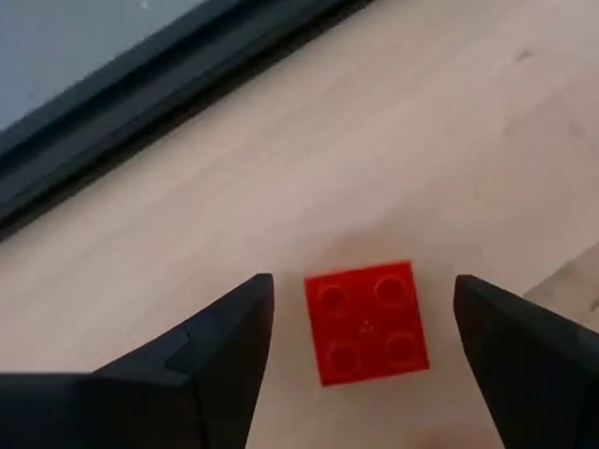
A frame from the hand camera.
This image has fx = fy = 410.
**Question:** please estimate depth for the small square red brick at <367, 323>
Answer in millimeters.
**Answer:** about 108 mm

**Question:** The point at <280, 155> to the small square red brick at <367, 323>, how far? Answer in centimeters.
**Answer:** about 6.4 cm

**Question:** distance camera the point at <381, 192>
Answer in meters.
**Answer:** about 0.135 m

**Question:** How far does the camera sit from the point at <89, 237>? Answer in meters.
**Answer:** about 0.142 m

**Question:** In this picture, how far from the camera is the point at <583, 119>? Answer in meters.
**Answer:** about 0.131 m

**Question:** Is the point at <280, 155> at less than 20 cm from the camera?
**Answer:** yep

